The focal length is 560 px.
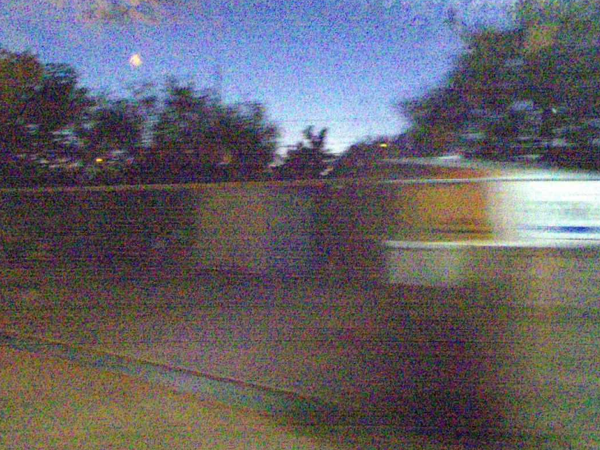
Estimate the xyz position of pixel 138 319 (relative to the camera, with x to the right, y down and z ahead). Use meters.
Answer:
(-2.53, 1.42, 9.01)

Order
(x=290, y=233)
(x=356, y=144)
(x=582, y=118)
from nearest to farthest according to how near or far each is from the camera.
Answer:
(x=582, y=118), (x=290, y=233), (x=356, y=144)

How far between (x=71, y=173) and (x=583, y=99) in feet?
73.1

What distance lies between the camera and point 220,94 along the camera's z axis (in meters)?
23.9

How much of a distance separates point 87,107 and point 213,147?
33.2ft

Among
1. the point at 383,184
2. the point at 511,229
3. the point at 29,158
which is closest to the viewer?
the point at 383,184

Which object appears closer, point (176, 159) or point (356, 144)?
point (176, 159)

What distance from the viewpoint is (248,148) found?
20701 mm

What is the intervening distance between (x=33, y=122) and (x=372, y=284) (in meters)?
25.4

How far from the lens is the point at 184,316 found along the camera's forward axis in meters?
9.28

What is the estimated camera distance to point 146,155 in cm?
2480

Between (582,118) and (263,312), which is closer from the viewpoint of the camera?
(263,312)

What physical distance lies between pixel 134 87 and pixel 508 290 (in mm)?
23461

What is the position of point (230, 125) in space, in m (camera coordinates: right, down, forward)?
(-2.57, -3.61, 21.20)

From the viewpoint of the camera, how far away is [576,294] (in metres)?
3.85

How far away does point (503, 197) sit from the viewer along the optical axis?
5364 mm

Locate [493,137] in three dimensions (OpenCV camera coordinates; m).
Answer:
(5.57, -2.42, 16.00)

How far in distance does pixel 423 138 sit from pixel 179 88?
10.4 metres

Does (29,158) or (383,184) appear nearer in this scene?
(383,184)

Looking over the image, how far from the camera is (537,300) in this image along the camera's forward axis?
3620mm

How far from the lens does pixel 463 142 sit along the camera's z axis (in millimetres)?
16800

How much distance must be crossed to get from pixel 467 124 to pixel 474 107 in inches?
107

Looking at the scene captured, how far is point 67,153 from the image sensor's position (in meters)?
29.2
